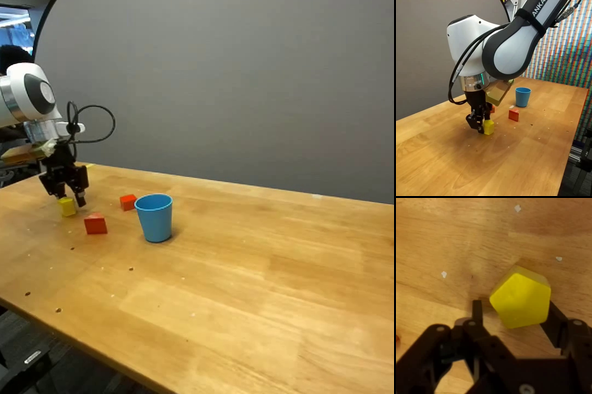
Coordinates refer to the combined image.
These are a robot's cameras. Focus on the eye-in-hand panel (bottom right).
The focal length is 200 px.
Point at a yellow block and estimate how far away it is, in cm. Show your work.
Position in the image: (520, 301)
Edge pixels: (509, 328), (533, 271)
Span in pixels = √((533 − 509)² + (328 − 271)²) = 62 px
Physical span ≈ 4.6 cm
Distance from the camera = focal length × physical span / span in pixels = 200 × 4.6 / 62 = 14.8 cm
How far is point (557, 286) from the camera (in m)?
0.17
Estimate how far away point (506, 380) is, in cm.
7.1
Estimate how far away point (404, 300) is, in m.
0.19
